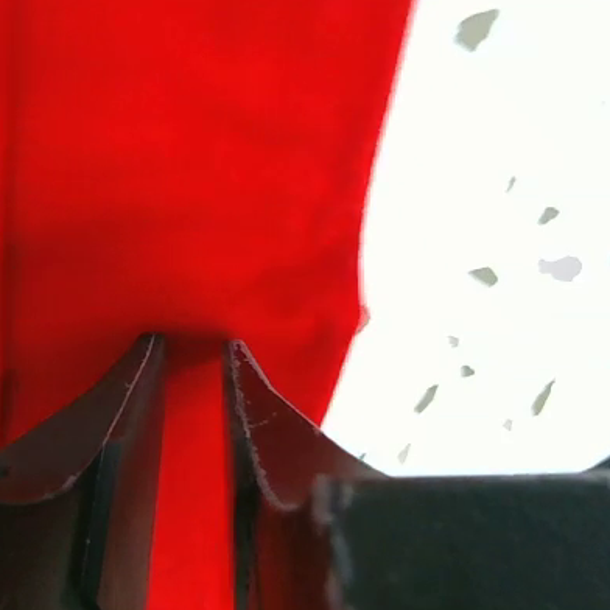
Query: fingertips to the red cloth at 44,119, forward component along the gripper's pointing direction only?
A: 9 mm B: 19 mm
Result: B
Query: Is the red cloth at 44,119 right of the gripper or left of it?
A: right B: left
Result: B
